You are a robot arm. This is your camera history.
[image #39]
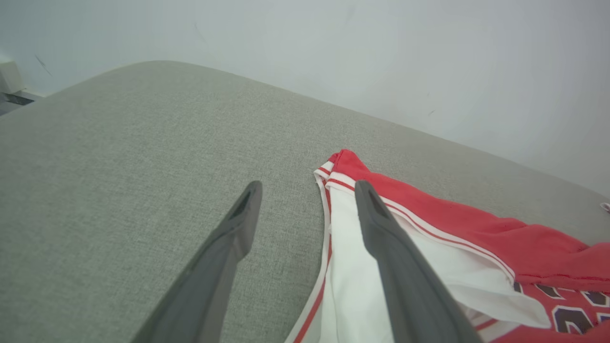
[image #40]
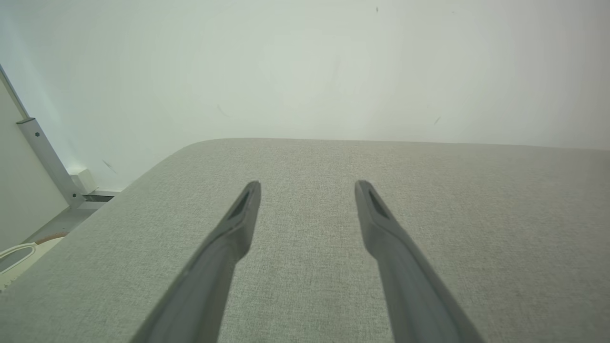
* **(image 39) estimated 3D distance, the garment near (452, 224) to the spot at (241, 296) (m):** 0.195
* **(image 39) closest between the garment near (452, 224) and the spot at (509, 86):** garment near (452, 224)
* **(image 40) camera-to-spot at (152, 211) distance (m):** 0.301
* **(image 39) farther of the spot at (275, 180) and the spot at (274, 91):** spot at (274, 91)
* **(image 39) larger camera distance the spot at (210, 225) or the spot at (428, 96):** spot at (428, 96)
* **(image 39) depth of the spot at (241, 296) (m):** 0.146
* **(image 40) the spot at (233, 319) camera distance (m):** 0.185
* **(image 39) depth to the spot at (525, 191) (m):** 0.338
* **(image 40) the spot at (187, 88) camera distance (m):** 0.627
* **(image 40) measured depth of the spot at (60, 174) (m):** 0.697
